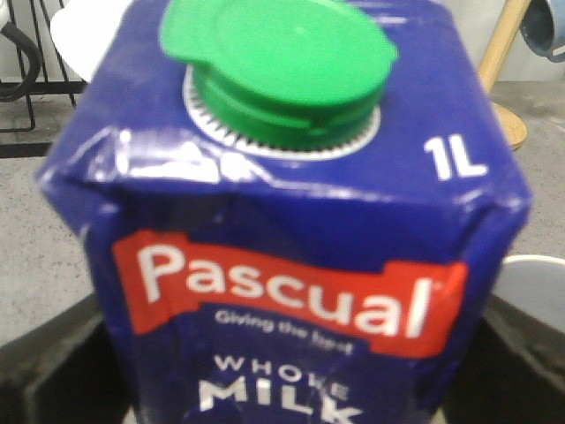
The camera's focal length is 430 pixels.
Comparing how far the carton seen at (291, 177) and pixel (8, 335) are from the camera, the nearer is the carton seen at (291, 177).
Straight-line distance, pixel (539, 87) to the carton seen at (291, 177): sixty-nine centimetres.
Seen from the camera, pixel (539, 87) lies at a depth of sixty-two centimetres.
The camera sees pixel (549, 215) at a depth of thirty-eight centimetres.
Measured from the camera, pixel (413, 382) is seven centimetres away.
